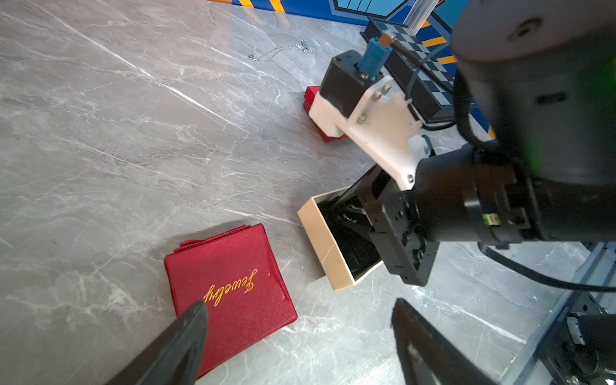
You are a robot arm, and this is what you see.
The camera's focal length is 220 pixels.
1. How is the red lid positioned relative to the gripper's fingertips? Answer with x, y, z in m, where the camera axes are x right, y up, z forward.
(-0.059, -0.023, 0.084)
